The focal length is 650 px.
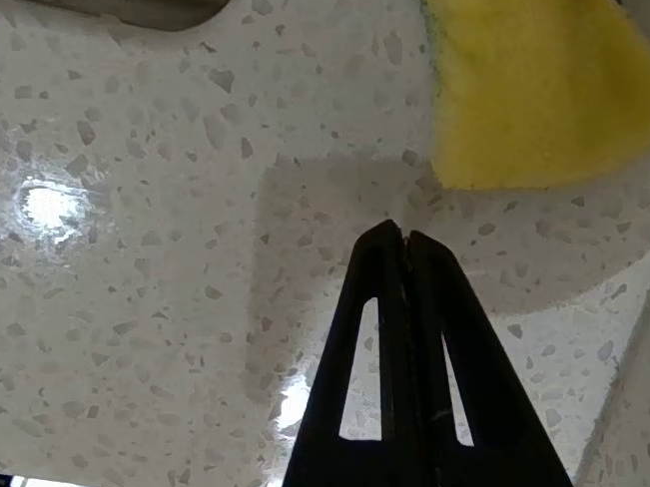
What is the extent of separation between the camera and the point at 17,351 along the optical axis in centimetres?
15.0

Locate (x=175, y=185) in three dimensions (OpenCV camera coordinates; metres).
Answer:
(-0.033, -0.013, 0.144)

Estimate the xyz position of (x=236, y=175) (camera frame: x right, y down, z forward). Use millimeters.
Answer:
(-19, -15, 144)

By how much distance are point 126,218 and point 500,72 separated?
0.085 meters

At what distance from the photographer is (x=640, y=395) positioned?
0.139 metres

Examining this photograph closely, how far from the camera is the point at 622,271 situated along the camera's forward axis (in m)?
0.142

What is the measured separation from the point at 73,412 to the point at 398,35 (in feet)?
0.377

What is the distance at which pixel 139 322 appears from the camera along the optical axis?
0.495 feet

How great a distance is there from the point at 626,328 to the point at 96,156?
12.5cm

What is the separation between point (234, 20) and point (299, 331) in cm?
7.0

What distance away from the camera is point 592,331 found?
0.479ft

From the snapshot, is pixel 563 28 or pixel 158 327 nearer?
pixel 563 28

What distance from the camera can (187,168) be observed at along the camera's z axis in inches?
5.64

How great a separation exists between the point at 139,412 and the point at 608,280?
0.377ft

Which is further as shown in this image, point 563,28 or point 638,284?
point 638,284

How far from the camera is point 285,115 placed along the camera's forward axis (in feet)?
0.460

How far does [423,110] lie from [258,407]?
8.1 centimetres

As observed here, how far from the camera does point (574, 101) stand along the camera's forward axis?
11.5 cm

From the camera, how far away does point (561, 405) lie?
0.151 metres

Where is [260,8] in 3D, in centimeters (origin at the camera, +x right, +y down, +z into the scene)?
(-1.3, -4.8, 13.5)

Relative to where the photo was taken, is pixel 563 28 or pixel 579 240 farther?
pixel 579 240
